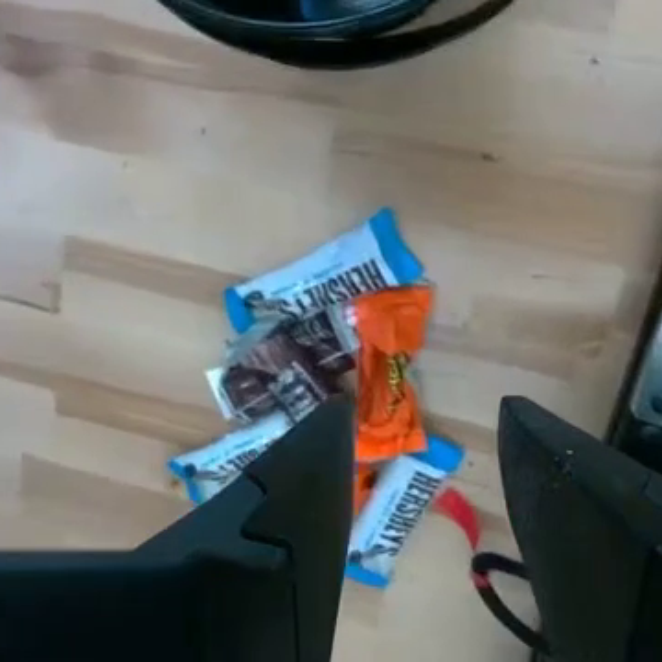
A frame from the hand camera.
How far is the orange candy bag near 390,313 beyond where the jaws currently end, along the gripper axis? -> 15.5 centimeters
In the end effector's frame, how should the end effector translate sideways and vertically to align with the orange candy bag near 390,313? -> 0.9 centimeters to the left, 3.1 centimeters down
